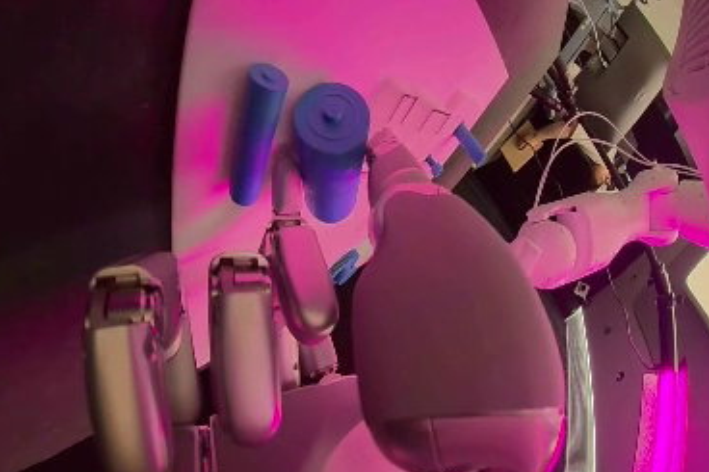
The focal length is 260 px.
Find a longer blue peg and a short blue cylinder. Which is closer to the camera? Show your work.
Longer blue peg: at (257, 133), depth ≈ 8.8 cm
Short blue cylinder: at (332, 151), depth ≈ 11.1 cm
Compare the depths: 8.8 < 11.1
Closer: longer blue peg
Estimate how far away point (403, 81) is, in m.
0.154
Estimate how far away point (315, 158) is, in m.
0.115
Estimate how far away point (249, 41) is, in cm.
7.7
